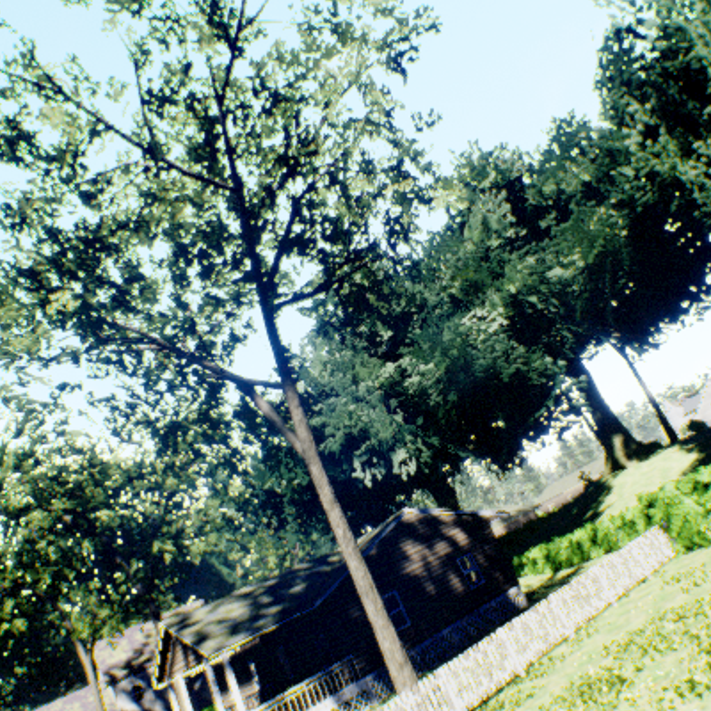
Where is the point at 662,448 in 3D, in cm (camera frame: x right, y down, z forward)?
(2574, 781, 4599)

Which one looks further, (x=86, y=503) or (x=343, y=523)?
(x=86, y=503)

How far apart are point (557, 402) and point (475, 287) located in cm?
991

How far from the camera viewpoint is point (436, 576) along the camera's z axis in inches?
1070

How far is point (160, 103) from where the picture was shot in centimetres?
1471

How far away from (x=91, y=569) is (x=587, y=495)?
128ft

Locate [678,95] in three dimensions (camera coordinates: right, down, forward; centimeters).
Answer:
(1587, -1276, 2711)

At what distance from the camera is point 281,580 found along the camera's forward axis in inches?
1098

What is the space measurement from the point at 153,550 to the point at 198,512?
14.0 feet

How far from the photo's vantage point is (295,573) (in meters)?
28.5

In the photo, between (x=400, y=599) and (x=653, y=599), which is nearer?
(x=653, y=599)

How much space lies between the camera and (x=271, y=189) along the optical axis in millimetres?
15801

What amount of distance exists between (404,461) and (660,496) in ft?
48.1

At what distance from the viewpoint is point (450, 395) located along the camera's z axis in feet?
126

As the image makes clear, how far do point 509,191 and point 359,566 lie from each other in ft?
122

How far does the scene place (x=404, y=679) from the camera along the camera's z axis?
1586cm

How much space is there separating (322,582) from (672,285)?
34.1 metres

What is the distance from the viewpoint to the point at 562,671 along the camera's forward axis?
14574mm

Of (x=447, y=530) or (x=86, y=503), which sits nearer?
(x=447, y=530)

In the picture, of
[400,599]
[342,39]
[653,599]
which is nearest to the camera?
[653,599]

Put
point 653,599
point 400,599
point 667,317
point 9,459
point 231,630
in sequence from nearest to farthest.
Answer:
point 653,599 < point 231,630 < point 400,599 < point 9,459 < point 667,317

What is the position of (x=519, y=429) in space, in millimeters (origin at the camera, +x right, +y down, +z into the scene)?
(10809, 4816, 36434)

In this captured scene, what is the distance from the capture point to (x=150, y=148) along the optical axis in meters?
15.7
